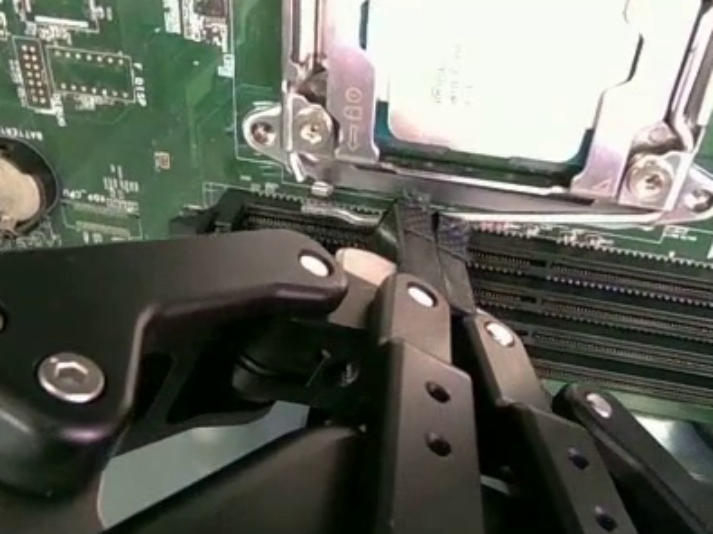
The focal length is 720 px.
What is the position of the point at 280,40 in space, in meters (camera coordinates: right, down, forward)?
(-0.015, -0.046, 0.148)

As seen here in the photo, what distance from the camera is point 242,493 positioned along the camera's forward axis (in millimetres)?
72

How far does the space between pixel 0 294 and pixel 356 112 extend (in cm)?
8.6

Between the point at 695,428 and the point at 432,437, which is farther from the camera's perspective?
the point at 695,428

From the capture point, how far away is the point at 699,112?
5.27 inches

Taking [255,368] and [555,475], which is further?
[255,368]

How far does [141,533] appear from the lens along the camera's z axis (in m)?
0.063

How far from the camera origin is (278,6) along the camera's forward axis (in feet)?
0.474

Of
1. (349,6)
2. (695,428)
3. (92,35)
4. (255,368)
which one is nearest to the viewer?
(255,368)

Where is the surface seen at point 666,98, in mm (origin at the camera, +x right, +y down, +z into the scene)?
(58, -31, 133)

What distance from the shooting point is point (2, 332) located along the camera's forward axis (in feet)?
0.237

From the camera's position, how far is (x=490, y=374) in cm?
11.0

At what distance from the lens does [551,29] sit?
0.129m

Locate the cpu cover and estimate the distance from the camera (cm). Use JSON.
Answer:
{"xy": [331, 91], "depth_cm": 14.5}

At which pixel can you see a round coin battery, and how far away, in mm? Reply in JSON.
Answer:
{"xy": [11, 184], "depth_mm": 176}

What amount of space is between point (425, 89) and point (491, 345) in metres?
0.052

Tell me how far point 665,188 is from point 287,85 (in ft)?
0.258

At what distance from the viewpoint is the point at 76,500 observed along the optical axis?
0.070 metres

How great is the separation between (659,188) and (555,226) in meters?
0.024
